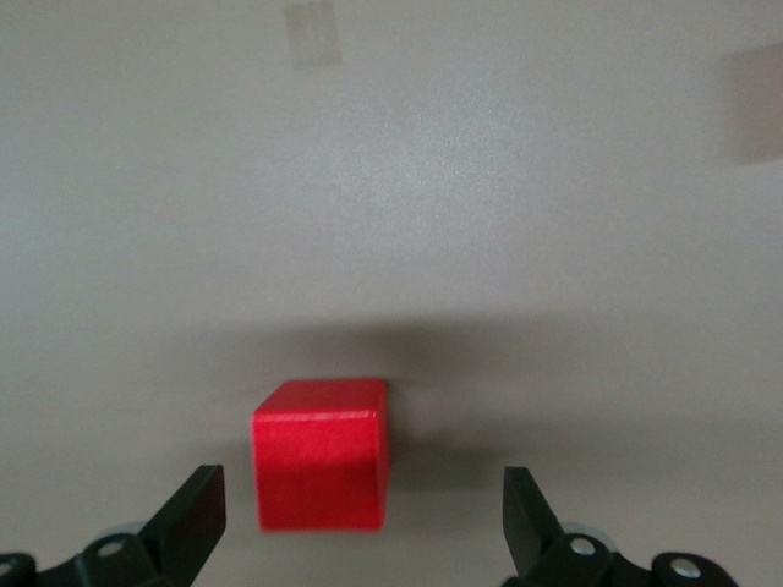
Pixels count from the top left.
Give me the side offset to the red block at (x=319, y=433), measured from the fingertips. Measure in inches.
Answer: left: 0.7 inches
If we only count the gripper's forward direction, how far is the red block at (x=319, y=433) from the fingertips in inches?
Answer: 0.7 inches
Tool frame: the red block at (x=319, y=433)'s up/down offset from the tool axis in inches?
Answer: up: 0.4 inches
